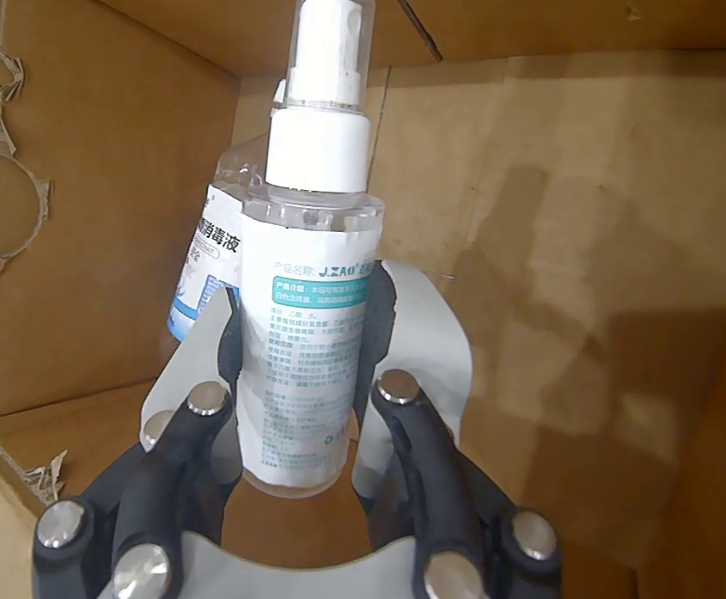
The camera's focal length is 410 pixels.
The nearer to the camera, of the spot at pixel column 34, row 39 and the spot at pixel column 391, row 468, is the spot at pixel column 391, row 468.
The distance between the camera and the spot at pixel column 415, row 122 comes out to twenty-three centimetres.
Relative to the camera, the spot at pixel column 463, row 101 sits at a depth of twenty-two centimetres.
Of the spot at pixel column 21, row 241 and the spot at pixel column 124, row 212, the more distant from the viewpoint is the spot at pixel column 124, row 212.
